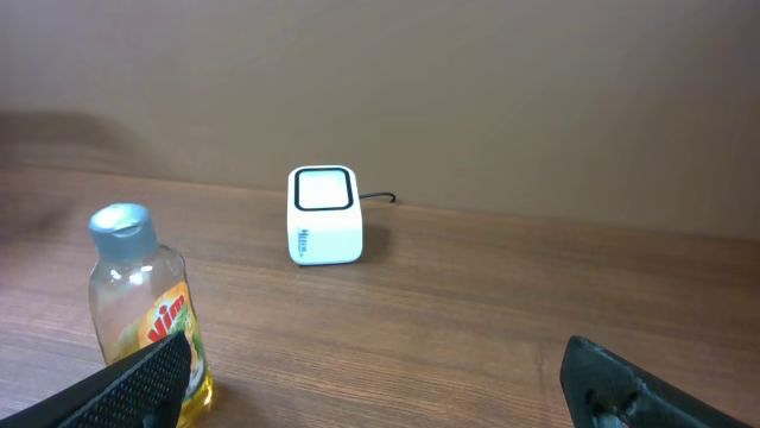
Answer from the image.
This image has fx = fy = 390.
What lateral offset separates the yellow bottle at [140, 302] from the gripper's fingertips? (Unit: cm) left by 14.2 cm
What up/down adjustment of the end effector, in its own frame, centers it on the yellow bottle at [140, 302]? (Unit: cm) down by 7.3 cm
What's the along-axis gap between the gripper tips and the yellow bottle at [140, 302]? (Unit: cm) 11.3 cm
